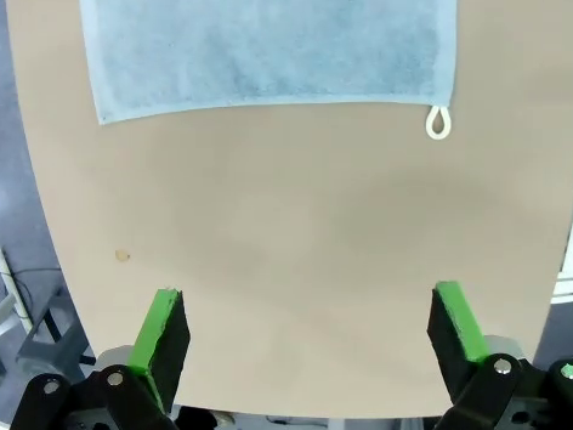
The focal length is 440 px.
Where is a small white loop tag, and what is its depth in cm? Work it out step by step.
Pixel: (435, 112)
Edge pixels: (438, 107), (438, 140)
Apparent span = 140 - 107 = 33 px
True span ≈ 3.0 cm
Distance = focal length * true span / apparent span = 440 * 3.0 / 33 = 40.0 cm
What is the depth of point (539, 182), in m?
0.40
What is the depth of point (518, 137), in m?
0.38
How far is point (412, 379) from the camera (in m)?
0.50
